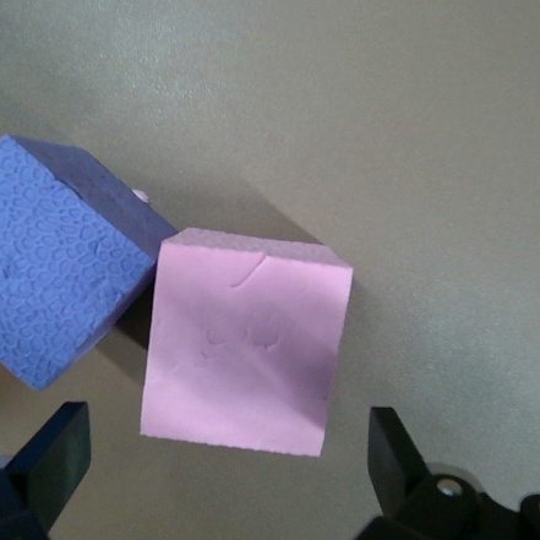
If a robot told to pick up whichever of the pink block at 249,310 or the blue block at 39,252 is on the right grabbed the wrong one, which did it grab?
the blue block
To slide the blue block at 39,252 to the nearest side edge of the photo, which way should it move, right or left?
left
